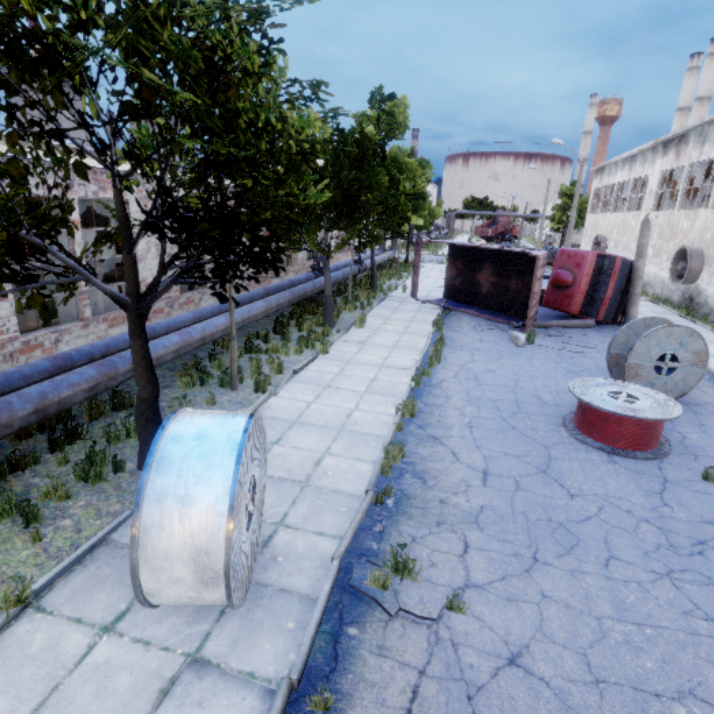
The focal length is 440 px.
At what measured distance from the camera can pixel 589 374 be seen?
13.0 metres

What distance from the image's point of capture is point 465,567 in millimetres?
5698

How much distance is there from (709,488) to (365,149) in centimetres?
1243

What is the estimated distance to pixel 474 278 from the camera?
21000 mm

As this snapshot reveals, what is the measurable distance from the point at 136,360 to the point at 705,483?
992cm

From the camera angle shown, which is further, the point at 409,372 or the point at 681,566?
the point at 409,372

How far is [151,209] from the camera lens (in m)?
5.95

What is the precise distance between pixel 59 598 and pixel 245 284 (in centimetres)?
1580

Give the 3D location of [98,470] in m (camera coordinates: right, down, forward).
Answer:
(-3.98, 1.75, 6.88)

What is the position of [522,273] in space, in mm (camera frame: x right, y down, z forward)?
(7255, -3689, 18824)

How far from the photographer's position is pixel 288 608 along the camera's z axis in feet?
16.5

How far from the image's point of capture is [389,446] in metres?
8.48

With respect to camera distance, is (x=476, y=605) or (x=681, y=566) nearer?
(x=476, y=605)

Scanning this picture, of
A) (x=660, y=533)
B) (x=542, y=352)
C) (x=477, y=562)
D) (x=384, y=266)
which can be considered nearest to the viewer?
(x=477, y=562)

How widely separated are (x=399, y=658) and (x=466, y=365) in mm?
9549

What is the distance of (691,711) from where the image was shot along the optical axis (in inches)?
164

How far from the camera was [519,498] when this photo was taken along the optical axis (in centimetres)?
713

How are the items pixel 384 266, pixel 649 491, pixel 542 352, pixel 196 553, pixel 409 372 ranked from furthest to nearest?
pixel 384 266 → pixel 542 352 → pixel 409 372 → pixel 649 491 → pixel 196 553

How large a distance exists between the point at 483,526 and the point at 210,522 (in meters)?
4.07

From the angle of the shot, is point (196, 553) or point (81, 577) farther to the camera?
point (81, 577)

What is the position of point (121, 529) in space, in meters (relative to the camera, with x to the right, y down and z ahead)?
(-3.14, 2.30, 5.99)

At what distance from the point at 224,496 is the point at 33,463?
519 cm

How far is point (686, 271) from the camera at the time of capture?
22.2m
